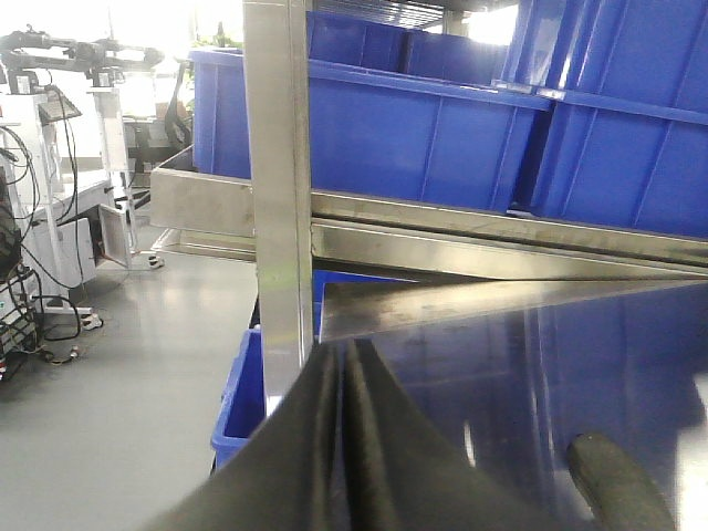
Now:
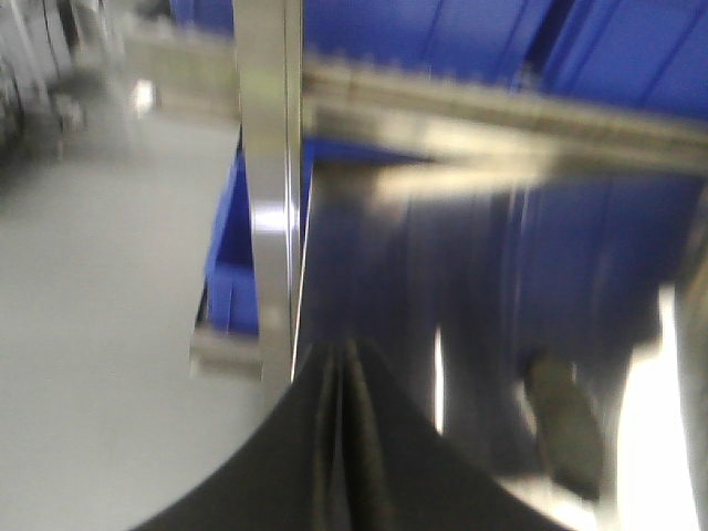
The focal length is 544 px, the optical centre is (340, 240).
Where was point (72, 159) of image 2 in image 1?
[85, 363]
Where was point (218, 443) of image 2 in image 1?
out of view
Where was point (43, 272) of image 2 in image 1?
[40, 479]
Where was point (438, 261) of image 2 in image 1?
[457, 356]
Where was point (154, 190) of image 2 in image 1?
[164, 388]
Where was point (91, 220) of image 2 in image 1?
[96, 422]
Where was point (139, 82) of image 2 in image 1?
[161, 227]
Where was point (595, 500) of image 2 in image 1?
out of view
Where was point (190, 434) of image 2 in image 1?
out of view
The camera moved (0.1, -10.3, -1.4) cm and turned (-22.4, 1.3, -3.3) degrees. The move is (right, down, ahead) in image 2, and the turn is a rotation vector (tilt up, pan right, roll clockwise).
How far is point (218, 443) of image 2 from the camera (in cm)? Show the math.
Same point in image 1: out of view, so can't triangulate
Estimated depth ≈ 121.6 cm
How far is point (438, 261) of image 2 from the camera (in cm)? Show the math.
Same point in image 1: (457, 356)
Lens distortion: small
With the camera's turn undone = (457, 356) rotated by (22.4, -1.3, 3.3) degrees = (443, 147)
Disparity in y = 147 - 261 = -114 px
Pixels from centre = 147 - 240 = -93 px
Depth = (focal length * move down - pixels from centre * move ahead) / disparity = (544 * (-10.3) - (-93) * (-1.4)) / (-114) = (-5603.2 - 130.2) / (-114) = -5733.4 / (-114) = 50.3 cm
